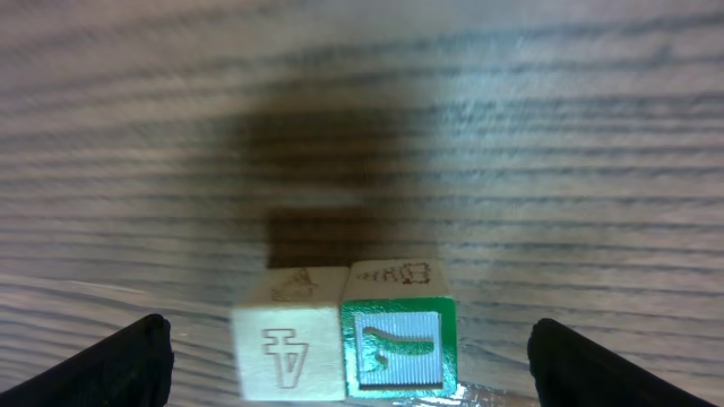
whats closer to the camera the spot at pixel (393, 60) or the spot at pixel (98, 310)
=> The spot at pixel (393, 60)
What's the distance from my viewpoint to the spot at pixel (450, 127)? (in cm)
=> 11.6 centimeters
Which is the more faraway one, the spot at pixel (690, 378) or the spot at pixel (255, 362)?
=> The spot at pixel (690, 378)
how far away is the spot at pixel (120, 182) from the camera in this shot
(in cm)
=> 12.8 centimeters
For this image, determine the depth of the spot at pixel (184, 57). (in cm)
=> 11.9 centimeters
